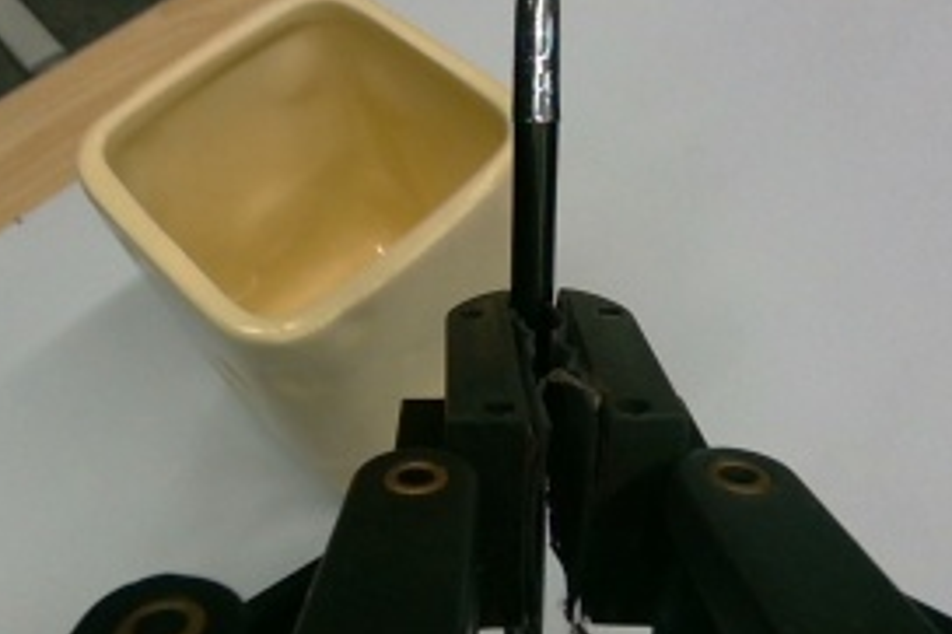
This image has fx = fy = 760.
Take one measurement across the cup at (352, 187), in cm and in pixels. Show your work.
Real size ≈ 8.2 cm
Edges: (200, 319), (484, 75)
Apparent size = √((484 − 200)² + (319 − 75)²) = 374 px
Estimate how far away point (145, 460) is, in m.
0.251
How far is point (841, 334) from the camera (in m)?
0.258
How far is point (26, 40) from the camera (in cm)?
126.5
